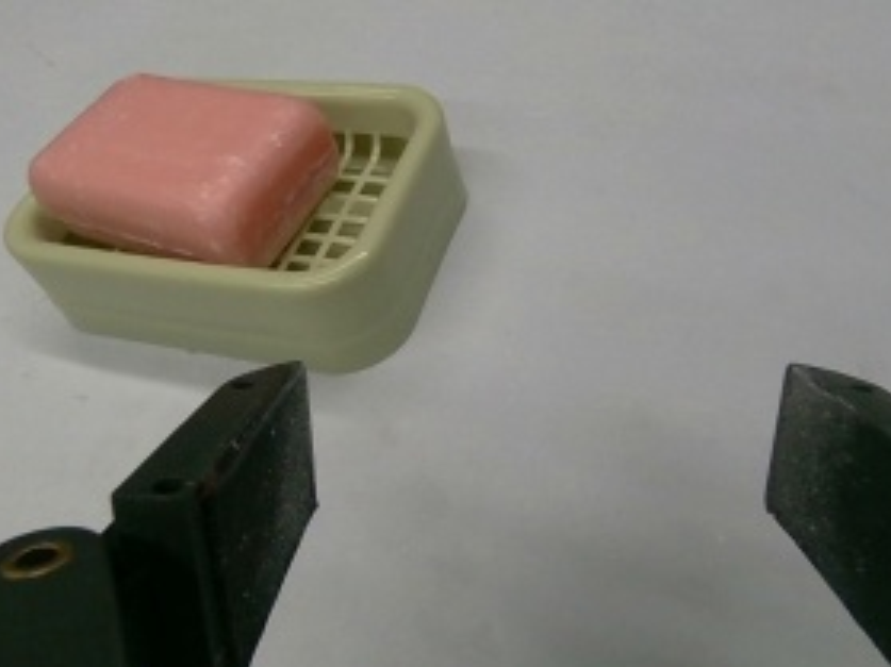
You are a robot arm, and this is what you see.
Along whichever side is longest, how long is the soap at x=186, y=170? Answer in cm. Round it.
Roughly 8cm at its longest.

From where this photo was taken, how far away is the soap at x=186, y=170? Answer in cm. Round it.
Looks like 18cm.

